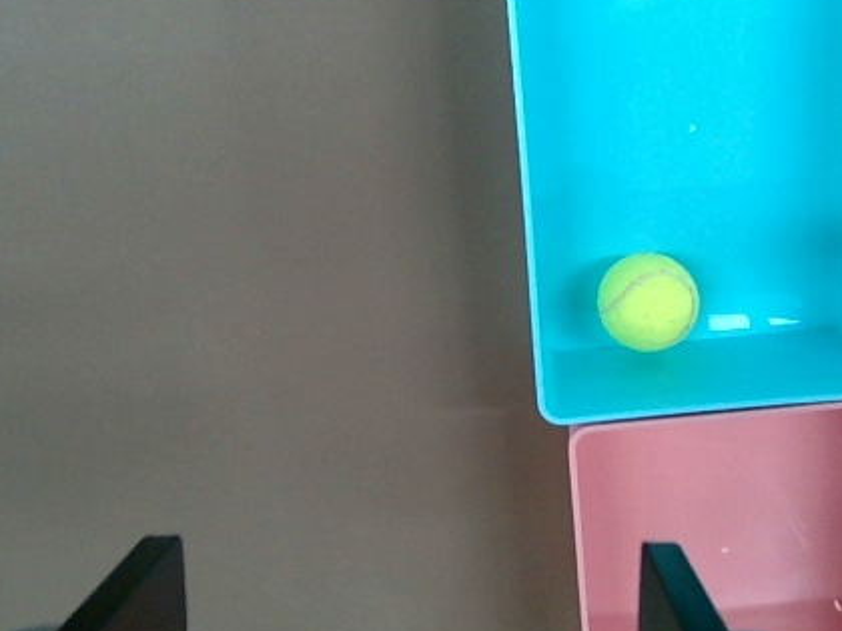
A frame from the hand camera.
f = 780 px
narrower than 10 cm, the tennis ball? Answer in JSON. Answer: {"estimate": true}
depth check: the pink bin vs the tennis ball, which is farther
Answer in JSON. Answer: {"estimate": "pink bin"}
